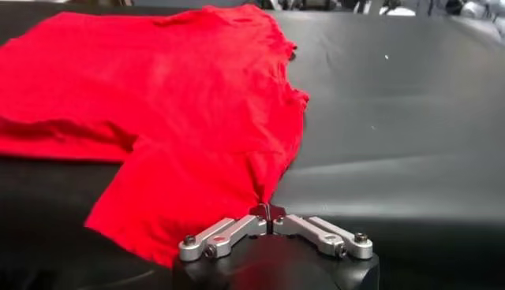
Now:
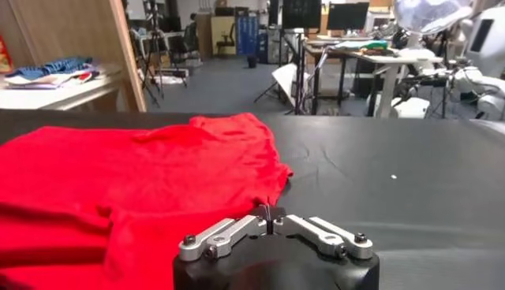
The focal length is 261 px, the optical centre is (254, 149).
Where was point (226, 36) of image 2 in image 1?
out of view
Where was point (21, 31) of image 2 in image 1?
out of view
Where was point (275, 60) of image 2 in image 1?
out of view
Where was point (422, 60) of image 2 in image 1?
out of view
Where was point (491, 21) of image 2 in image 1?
out of view
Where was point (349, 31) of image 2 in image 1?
out of view
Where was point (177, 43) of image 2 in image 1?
out of view
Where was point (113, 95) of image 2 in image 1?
out of view
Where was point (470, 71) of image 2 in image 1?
out of view
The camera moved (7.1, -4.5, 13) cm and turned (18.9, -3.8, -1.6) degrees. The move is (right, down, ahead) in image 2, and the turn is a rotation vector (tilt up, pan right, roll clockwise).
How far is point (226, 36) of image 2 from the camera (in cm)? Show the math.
In image 1: out of view, so can't triangulate
Estimated depth ≈ 690.2 cm
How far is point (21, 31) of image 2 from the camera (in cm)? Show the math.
In image 1: out of view, so can't triangulate
Estimated depth ≈ 128.8 cm
